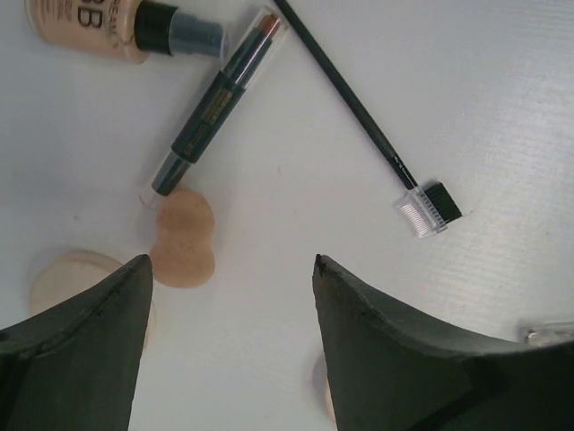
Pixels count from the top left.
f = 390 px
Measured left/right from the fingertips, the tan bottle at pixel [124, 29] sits 49mm left.
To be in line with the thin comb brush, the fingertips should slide 104mm right.
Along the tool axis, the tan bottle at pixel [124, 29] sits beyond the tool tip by 95mm.
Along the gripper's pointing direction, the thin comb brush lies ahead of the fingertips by 52mm.
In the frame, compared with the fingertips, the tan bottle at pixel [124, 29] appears higher.
